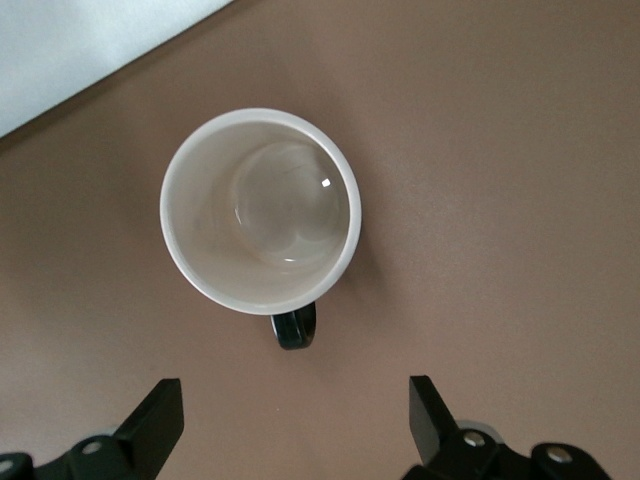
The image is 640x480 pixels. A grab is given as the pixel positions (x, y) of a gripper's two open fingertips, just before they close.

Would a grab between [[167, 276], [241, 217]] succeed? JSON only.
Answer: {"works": true}

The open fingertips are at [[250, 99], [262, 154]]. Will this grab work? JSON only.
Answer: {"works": true}

